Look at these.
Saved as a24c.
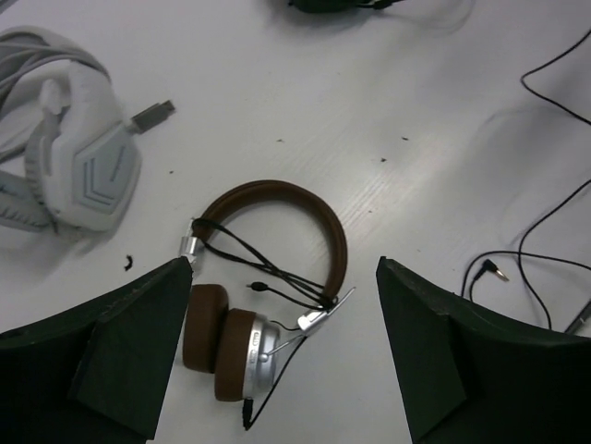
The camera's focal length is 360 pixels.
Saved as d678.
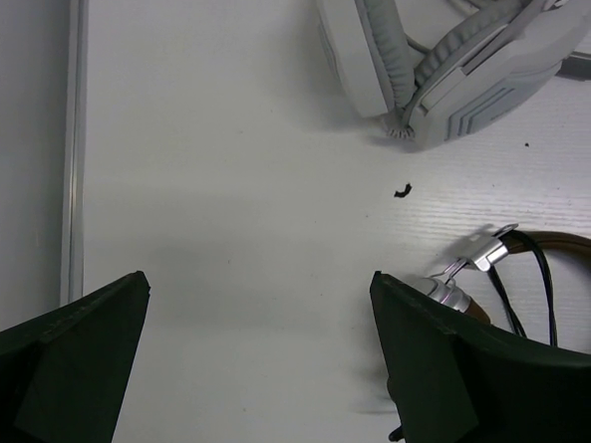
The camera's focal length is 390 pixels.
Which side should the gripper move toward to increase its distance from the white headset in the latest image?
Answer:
left
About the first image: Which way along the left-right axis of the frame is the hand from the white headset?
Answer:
right
